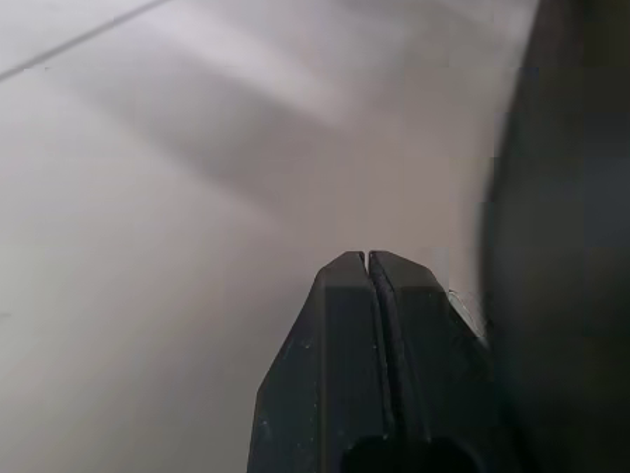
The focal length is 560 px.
What is the range offset of the spot at pixel (195, 112) behind the spot at pixel (270, 420)?
Answer:
The additional distance from the camera to the spot at pixel (195, 112), beyond the spot at pixel (270, 420), is 7.5 cm.
Which has more distance from the camera: the spot at pixel (220, 159) or the spot at pixel (159, 40)?
Answer:
Of the spot at pixel (159, 40) and the spot at pixel (220, 159), the one sitting further away is the spot at pixel (159, 40).
What depth would a depth sensor at the camera report for the spot at pixel (118, 125)?
Answer:
Along the camera's viewing axis, the spot at pixel (118, 125) is 12.7 cm out.
If I'm looking through this camera, how far away is the spot at pixel (14, 100)?
Answer:
The image puts the spot at pixel (14, 100) at a depth of 12.4 cm.
